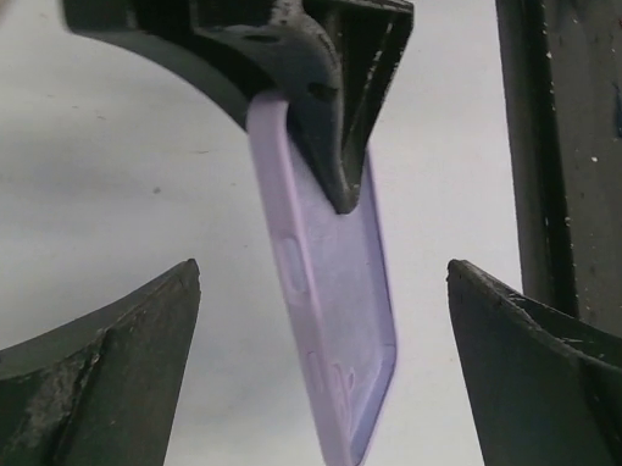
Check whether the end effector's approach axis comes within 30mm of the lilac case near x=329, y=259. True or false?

true

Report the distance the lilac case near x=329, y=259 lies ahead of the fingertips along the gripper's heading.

around 0.011m

